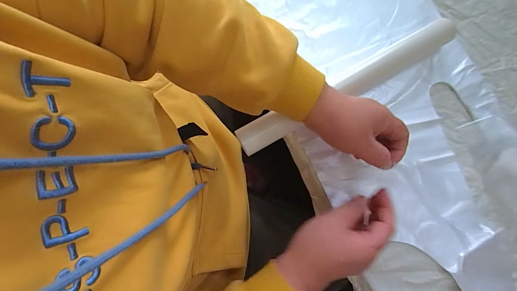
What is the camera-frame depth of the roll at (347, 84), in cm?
38.4
